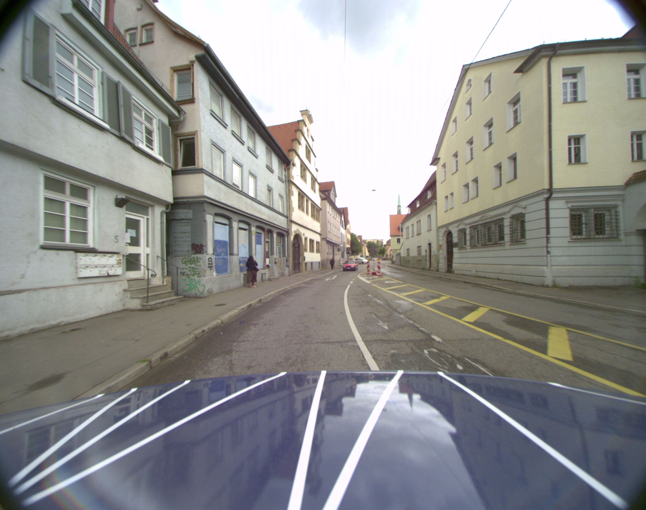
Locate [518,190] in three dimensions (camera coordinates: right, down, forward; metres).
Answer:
(10.37, -3.56, 12.10)

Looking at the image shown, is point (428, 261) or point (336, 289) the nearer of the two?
point (336, 289)

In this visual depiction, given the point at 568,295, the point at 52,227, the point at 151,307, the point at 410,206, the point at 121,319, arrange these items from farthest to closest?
the point at 410,206 → the point at 568,295 → the point at 151,307 → the point at 121,319 → the point at 52,227

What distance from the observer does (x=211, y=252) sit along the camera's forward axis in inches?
362

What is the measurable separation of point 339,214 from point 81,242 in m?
37.5

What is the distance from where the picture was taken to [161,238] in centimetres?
804

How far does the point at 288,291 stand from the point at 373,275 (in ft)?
35.0

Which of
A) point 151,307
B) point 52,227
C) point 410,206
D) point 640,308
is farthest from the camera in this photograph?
point 410,206

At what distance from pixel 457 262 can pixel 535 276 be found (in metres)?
8.03

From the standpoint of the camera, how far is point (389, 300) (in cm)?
890

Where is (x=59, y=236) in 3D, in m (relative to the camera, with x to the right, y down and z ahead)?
(-5.97, -0.47, 5.12)

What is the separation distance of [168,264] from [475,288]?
14.6m

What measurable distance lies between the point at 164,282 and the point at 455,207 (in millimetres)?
21080

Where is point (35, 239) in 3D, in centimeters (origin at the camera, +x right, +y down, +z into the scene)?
(-594, -38, 467)

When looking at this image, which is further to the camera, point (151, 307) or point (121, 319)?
point (151, 307)

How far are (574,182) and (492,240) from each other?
4675 mm

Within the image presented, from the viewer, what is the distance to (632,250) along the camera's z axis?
10018 mm

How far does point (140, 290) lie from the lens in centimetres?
742

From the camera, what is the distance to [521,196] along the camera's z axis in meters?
11.9

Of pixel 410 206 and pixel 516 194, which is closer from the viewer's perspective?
pixel 516 194

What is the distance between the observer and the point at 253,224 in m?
12.7

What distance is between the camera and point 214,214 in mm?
9511

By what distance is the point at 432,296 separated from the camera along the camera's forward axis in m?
9.77
